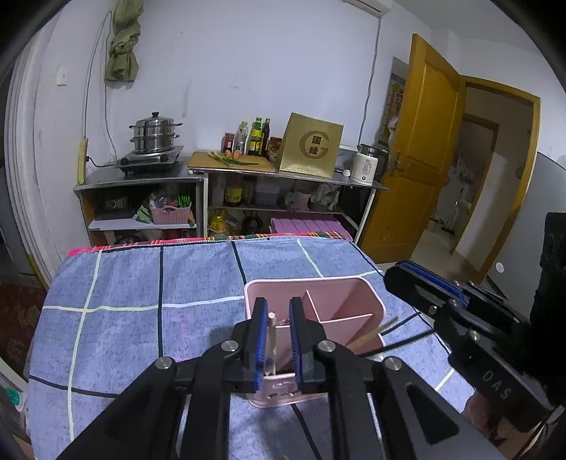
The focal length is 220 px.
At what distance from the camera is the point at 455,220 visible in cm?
302.1

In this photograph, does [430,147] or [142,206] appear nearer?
[142,206]

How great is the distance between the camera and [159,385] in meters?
0.053

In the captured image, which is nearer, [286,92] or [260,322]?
[260,322]

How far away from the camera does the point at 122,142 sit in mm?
1042

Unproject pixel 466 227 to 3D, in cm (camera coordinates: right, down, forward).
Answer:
(254.5, -27.7, 214.5)

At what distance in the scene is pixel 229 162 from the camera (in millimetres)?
975

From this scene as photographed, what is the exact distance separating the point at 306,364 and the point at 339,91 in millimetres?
1698

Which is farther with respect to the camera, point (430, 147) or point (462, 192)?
point (462, 192)

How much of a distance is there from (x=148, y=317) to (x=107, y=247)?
0.226 metres

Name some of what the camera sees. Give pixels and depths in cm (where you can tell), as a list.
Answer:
- loose chopstick [271,345]
- pink holder [348,304]: 26.9 cm

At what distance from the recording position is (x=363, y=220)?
138.2 centimetres

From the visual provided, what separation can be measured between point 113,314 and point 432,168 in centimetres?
203.3

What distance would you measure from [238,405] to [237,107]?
147.3 centimetres

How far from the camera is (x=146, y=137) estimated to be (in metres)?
0.853

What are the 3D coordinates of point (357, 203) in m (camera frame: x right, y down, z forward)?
(0.557, -0.319, 1.490)

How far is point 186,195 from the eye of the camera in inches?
40.01

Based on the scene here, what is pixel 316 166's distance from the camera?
1.092 m
